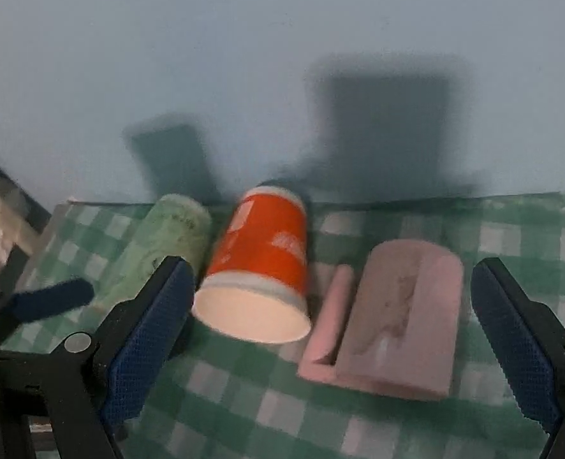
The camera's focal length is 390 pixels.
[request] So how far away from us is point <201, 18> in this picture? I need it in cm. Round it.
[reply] 22 cm
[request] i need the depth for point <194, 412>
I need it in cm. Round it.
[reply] 30 cm
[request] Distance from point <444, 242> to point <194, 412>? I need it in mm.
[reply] 248 mm
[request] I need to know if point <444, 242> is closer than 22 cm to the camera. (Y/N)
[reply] N
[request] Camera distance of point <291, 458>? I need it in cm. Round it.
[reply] 25 cm
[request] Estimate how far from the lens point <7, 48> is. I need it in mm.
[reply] 290 mm
